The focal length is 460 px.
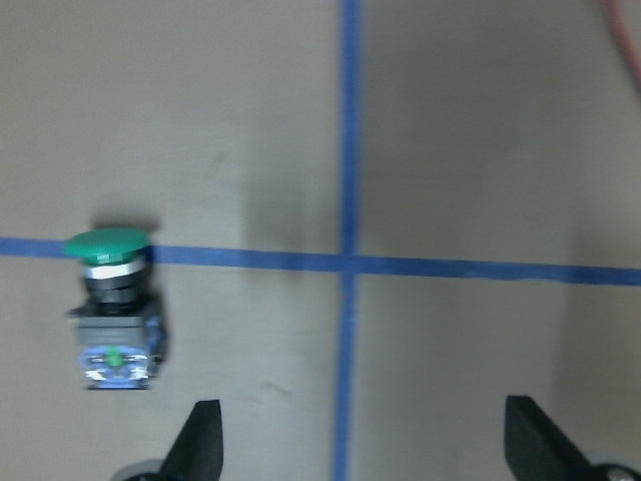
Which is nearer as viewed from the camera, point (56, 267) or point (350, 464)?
point (56, 267)

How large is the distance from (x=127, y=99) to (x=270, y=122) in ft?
0.243

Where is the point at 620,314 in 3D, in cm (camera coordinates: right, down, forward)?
(17.1, 4.1, 26.6)

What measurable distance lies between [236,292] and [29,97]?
0.146 m

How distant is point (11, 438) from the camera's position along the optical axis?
10.55 inches

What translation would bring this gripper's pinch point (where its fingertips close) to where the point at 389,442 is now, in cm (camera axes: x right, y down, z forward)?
(2.7, 6.1, 11.5)

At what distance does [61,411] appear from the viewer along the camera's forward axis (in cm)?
26.6

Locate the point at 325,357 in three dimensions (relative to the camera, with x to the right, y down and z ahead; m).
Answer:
(0.001, 0.066, 0.265)

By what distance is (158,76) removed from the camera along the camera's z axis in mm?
237

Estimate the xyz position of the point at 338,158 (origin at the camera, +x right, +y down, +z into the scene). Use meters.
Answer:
(0.008, -0.044, 0.246)

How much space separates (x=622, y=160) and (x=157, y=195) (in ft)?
0.824

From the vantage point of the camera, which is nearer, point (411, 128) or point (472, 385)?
point (411, 128)

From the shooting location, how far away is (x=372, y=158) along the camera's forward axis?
0.247 meters

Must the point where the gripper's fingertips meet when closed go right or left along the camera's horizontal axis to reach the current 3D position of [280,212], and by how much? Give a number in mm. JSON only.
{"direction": "left", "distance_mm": 35}

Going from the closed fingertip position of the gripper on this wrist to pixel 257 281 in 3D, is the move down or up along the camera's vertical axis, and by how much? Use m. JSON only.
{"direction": "up", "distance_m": 0.036}

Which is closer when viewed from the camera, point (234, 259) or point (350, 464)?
point (234, 259)

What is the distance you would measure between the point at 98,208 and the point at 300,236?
0.109 metres

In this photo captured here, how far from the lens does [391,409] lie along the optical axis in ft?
0.892

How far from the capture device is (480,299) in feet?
0.860

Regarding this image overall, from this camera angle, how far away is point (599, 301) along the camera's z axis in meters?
0.265

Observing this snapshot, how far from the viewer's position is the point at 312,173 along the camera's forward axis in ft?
0.811

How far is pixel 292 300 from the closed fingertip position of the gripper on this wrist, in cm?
10.6

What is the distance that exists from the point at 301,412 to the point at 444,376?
3.36 inches

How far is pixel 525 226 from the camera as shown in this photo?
25.6cm
